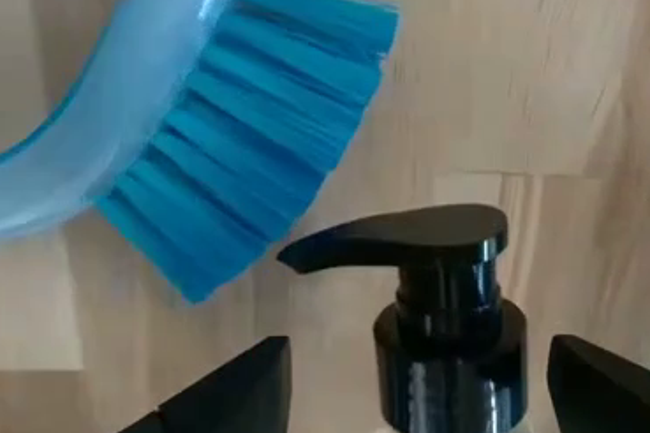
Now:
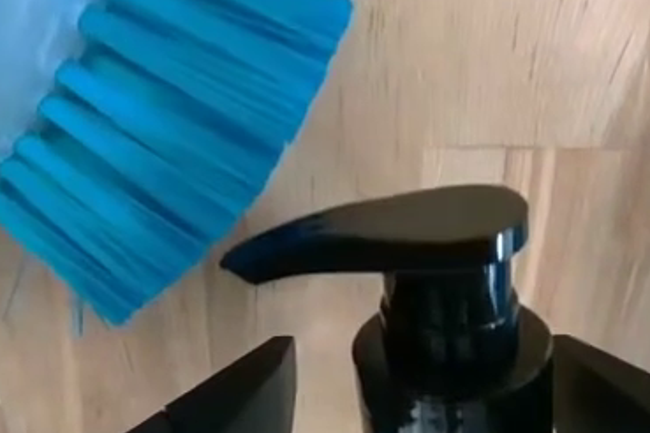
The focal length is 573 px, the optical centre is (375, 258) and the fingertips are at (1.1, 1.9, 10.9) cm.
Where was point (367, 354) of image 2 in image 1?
[385, 333]
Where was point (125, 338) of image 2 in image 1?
[191, 319]
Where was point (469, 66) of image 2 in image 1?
[473, 109]
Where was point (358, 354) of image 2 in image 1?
[378, 333]
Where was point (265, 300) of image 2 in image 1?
[301, 294]
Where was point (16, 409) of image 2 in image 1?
[97, 374]
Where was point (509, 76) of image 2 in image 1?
[506, 118]
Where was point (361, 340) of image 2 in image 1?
[380, 323]
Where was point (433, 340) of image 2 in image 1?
[435, 320]
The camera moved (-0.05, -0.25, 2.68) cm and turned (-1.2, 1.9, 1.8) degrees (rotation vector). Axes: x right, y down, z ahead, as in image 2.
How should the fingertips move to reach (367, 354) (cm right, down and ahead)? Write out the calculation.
Same point in image 1: (385, 333)
Lens distortion: small
Corrected for the turn = (385, 333) rotated by (1.2, -1.9, -1.8) degrees = (368, 321)
Parallax in y = 321 - 354 = -33 px
Pixels from centre = 321 - 258 = 63 px
Depth = (focal length * move down - pixels from centre * move ahead) / parallax = (573 * (-0.25) - 63 * 2.68) / (-33) = (-143.25 - 168.84) / (-33) = -312.09 / (-33) = 9.5 cm
Right of the camera = (x - centre x) * depth / focal length = (367 - 375) * 9.5 / 573 = -0.1 cm
Down from the camera = (y - centre y) * depth / focal length = (354 - 258) * 9.5 / 573 = 1.6 cm
Offset = (right, down, depth) - fingertips = (-0.1, 1.6, 9.5) - (1.1, 1.9, 10.9) = (-1.2, -0.3, -1.4) cm
Would the fingertips close on that exact spot? yes
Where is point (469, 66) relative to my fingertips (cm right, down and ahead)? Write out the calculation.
Same point in image 1: (473, 109)
Lens distortion: small
Corrected for the turn = (473, 109) rotated by (1.2, -1.9, -1.8) degrees = (449, 94)
Parallax in y = 94 - 66 = 28 px
Pixels from centre = 94 - 258 = -164 px
Depth = (focal length * move down - pixels from centre * move ahead) / parallax = (573 * (-0.25) - (-164) * 2.68) / 28 = (-143.25 - (-439.52)) / 28 = 296.27 / 28 = 10.6 cm
Right of the camera = (x - centre x) * depth / focal length = (469 - 375) * 10.6 / 573 = 1.7 cm
Down from the camera = (y - centre y) * depth / focal length = (66 - 258) * 10.6 / 573 = -3.6 cm
Offset = (right, down, depth) - fingertips = (1.7, -3.6, 10.6) - (1.1, 1.9, 10.9) = (0.6, -5.5, -0.3) cm
Would the fingertips close on that exact spot? no
